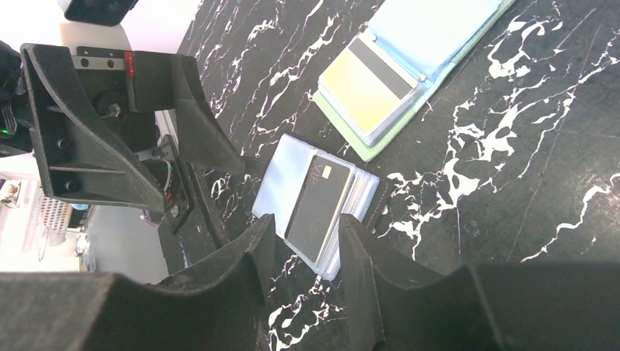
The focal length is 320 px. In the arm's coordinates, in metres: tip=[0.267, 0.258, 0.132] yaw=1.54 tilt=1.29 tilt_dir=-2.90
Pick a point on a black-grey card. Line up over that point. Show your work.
Black-grey card: pixel (324, 191)
Going straight down, the gripper lands at: (416, 239)
Offset right in the picture ≈ -0.070 m
Offset up in the picture ≈ 0.046 m
Picture right, in the arm's axes = (cos(yaw), sin(yaw)) = (cos(1.54), sin(1.54)) = (0.031, 1.000)
Picture up, in the arm's axes = (-sin(yaw), cos(yaw)) = (-1.000, 0.031)
Move = offset right · picture right + offset up · picture up = -0.070 · (0.031, 1.000) + 0.046 · (-1.000, 0.031) = (-0.048, -0.069) m
New position = tip + move = (0.267, 0.258) + (-0.048, -0.069) = (0.219, 0.189) m
Length of the move = √((-0.048)² + (-0.069)²) = 0.084 m
Lined up already (within 0.02 m)? 0.084 ≥ 0.02, so no
